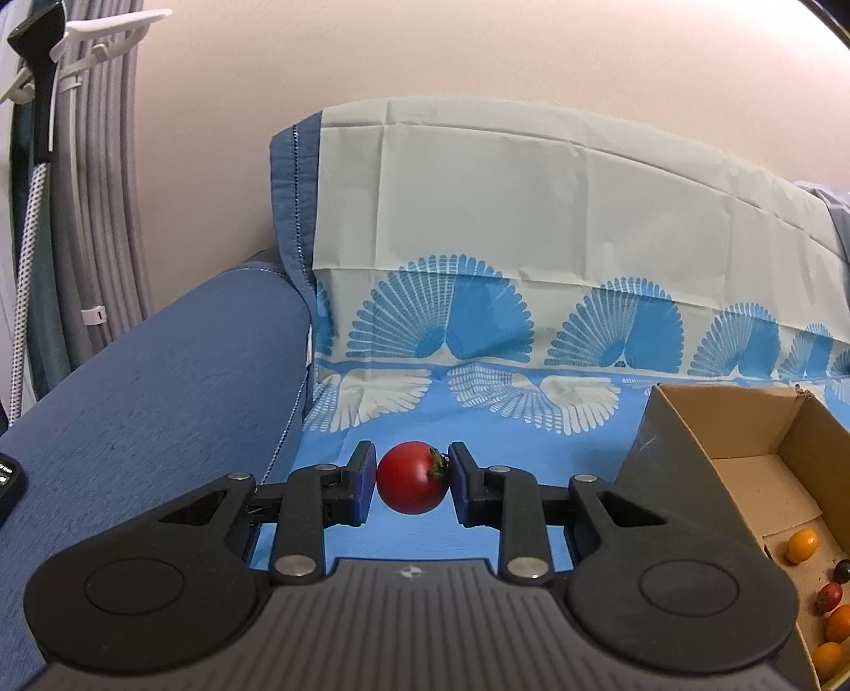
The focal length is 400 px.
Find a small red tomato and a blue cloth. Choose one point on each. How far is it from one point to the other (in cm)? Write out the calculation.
Small red tomato: at (411, 481), depth ~ 13.4 cm
Blue cloth: at (196, 397), depth ~ 28.1 cm
Gap across the image ~ 17.4 cm
Depth gap = 28.1 - 13.4 = 14.7 cm
Straight-line distance = sqrt(gap across the image**2 + depth gap**2) = sqrt(17.4**2 + 14.7**2) = 22.8 cm
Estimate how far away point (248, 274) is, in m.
0.53
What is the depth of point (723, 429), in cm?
35.3
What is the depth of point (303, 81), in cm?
59.1
